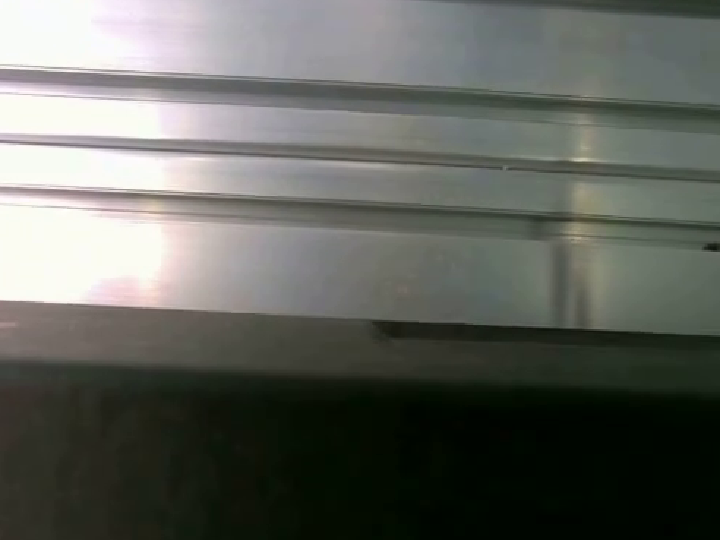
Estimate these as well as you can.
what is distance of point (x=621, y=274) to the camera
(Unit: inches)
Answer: 8.1 in.
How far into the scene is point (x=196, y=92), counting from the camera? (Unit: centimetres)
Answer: 20.0 cm.
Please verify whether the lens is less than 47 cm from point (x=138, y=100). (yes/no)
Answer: Yes.
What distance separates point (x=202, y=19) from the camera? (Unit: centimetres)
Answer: 20.1 cm.
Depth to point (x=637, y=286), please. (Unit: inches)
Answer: 8.1 in.
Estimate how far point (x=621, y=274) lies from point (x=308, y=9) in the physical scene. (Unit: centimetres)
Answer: 14.3 cm.
